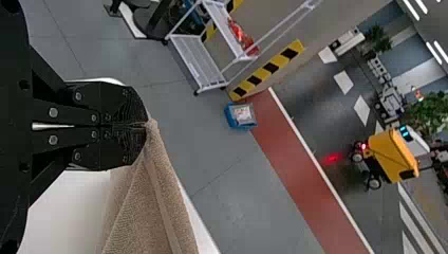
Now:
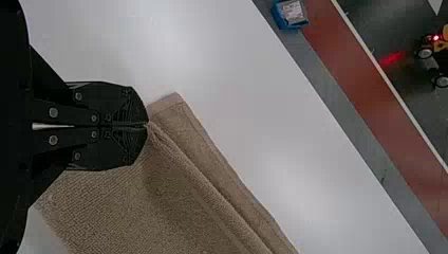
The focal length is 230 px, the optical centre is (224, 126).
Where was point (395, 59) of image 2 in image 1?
[334, 160]
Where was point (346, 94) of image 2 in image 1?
[288, 191]
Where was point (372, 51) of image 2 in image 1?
[313, 151]
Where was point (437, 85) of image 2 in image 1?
[370, 186]
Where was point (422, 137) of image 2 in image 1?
[359, 237]
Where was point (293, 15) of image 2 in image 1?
[243, 117]
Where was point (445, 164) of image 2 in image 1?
out of view
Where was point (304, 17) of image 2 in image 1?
[253, 120]
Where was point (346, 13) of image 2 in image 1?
[291, 117]
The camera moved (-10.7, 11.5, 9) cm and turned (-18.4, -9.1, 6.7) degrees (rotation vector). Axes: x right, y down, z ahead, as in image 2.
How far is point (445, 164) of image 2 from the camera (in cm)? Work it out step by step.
In image 1: out of view, so can't triangulate
Depth by eye ≈ 274.0 cm
